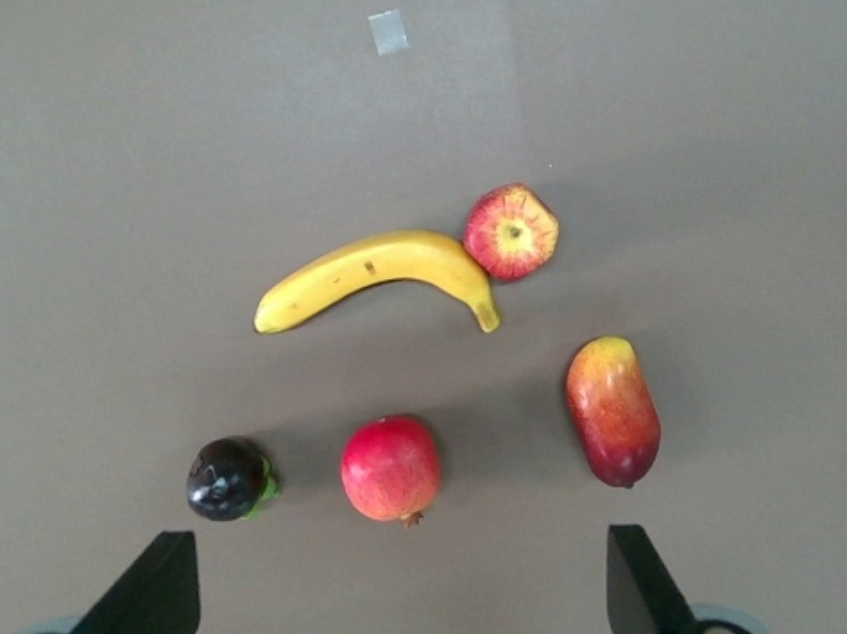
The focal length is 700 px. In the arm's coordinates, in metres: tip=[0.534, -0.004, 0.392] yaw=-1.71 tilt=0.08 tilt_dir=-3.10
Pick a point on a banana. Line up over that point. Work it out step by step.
Banana: pixel (396, 255)
Going straight down, the gripper lands at: (430, 280)
Offset right in the picture ≈ -0.025 m
Offset up in the picture ≈ 0.020 m
Picture right, in the arm's axes = (cos(yaw), sin(yaw)) = (cos(-1.71), sin(-1.71)) = (-0.139, -0.990)
Picture up, in the arm's axes = (-sin(yaw), cos(yaw)) = (0.990, -0.139)
Move = offset right * picture right + offset up * picture up = -0.025 * (-0.139, -0.990) + 0.020 * (0.990, -0.139) = (0.023, 0.022) m
Goal = tip + move = (0.534, -0.004) + (0.023, 0.022) = (0.557, 0.018) m
Length of the move = sqrt(0.023^2 + 0.022^2) = 0.032 m
Lined up before moving (within 0.02 m)? 0.032 >= 0.02, so no
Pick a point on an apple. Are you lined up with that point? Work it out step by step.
Apple: pixel (511, 228)
Going straight down, the gripper lands at: (430, 280)
Offset right in the picture ≈ 0.059 m
Offset up in the picture ≈ 0.041 m
Picture right, in the arm's axes = (cos(yaw), sin(yaw)) = (cos(-1.71), sin(-1.71)) = (-0.139, -0.990)
Picture up, in the arm's axes = (-sin(yaw), cos(yaw)) = (0.990, -0.139)
Move = offset right * picture right + offset up * picture up = 0.059 * (-0.139, -0.990) + 0.041 * (0.990, -0.139) = (0.032, -0.064) m
Goal = tip + move = (0.534, -0.004) + (0.032, -0.064) = (0.566, -0.068) m
Length of the move = sqrt(0.032^2 + (-0.064)^2) = 0.072 m
Lined up (within 0.02 m)? 0.072 >= 0.02, so no
